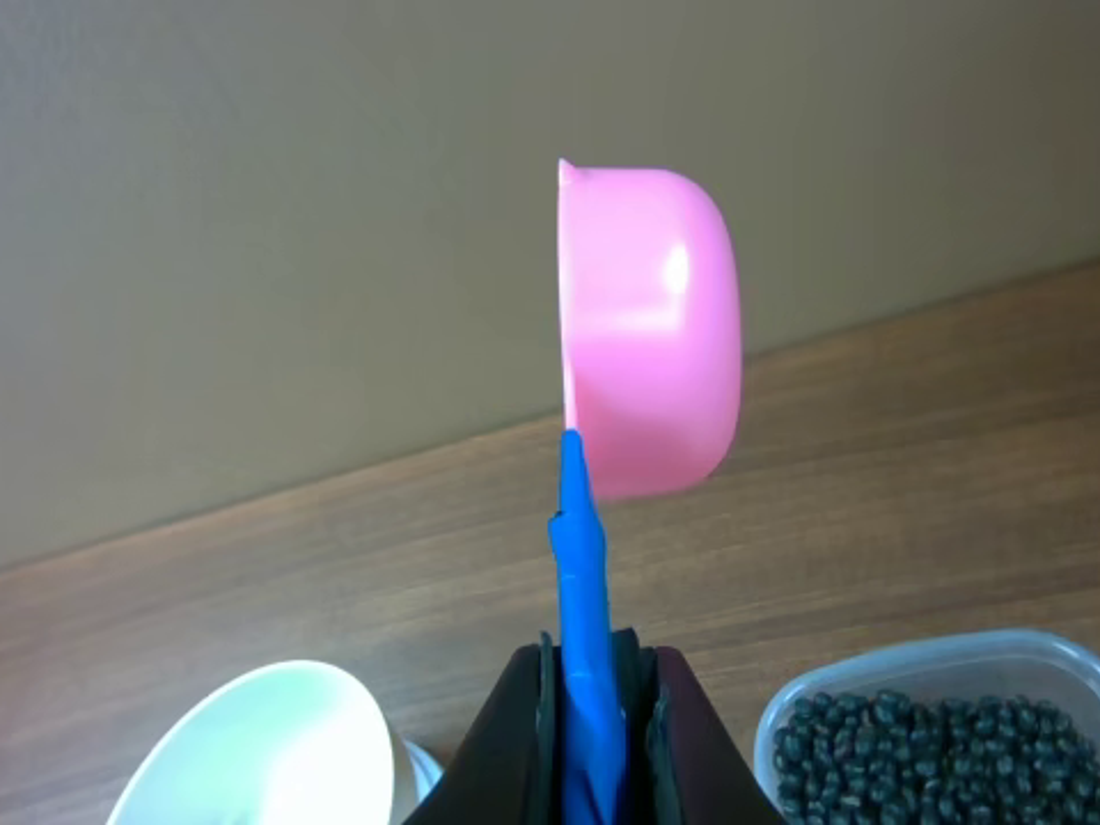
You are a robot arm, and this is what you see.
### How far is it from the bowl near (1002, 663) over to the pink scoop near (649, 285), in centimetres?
30.4 cm

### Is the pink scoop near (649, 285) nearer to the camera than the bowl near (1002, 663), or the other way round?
The pink scoop

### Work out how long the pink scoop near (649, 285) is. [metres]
0.061 m

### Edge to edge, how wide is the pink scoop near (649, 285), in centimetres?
3.2 cm

